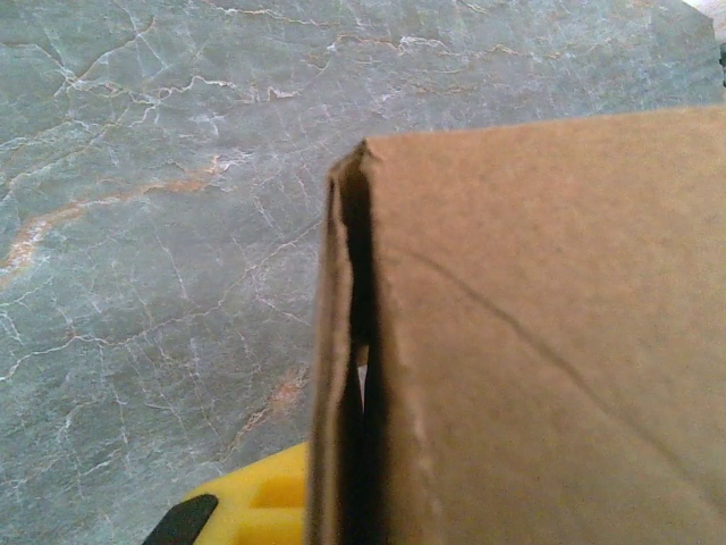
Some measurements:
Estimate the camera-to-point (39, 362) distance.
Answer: 0.153 m
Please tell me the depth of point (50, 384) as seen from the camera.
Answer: 0.154 m
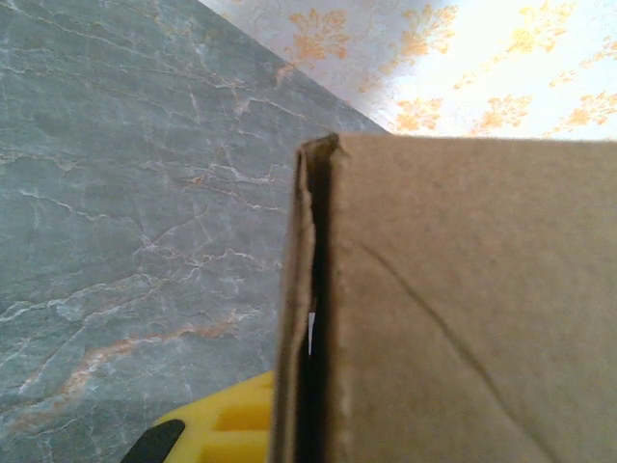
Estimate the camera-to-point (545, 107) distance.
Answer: 0.399 m
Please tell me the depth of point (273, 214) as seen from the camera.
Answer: 0.259 m
